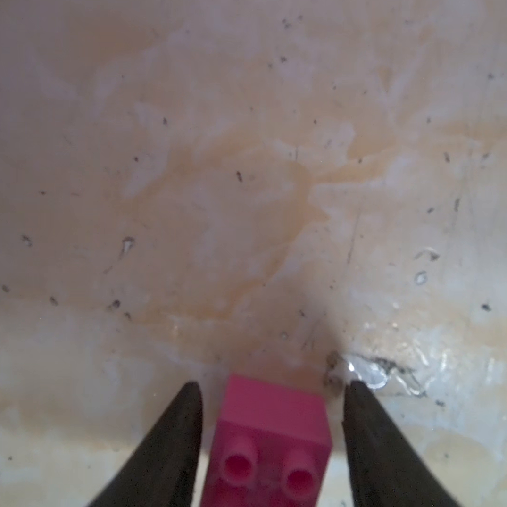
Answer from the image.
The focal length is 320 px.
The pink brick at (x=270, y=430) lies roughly 12 millimetres from the fingertips.
